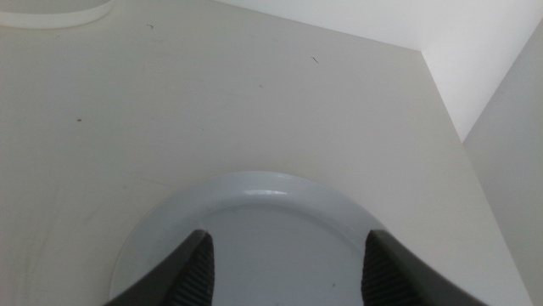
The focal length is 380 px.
The pale grey-blue bowl at <280, 234>: nearer than 80 mm to the end effector's fingertips?
=> No
